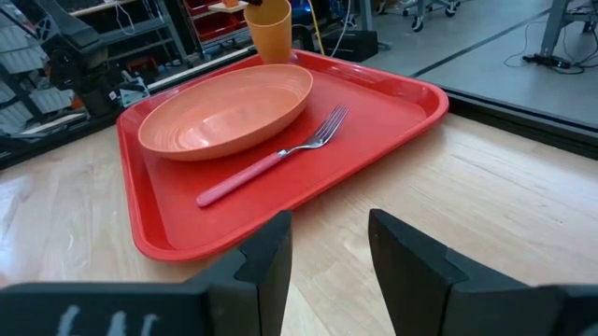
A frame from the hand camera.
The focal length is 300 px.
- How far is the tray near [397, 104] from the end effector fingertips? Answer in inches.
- 12.1in away.
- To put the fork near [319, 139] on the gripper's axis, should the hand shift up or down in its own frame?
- Move down.
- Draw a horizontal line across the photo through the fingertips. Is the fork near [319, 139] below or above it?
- The fork near [319, 139] appears above the fingertips in the photo.
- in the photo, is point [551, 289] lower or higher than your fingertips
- Point [551, 289] is lower in the photo.
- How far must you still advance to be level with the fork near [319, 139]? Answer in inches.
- The fork near [319, 139]: 9.5in.
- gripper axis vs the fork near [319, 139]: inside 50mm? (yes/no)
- yes
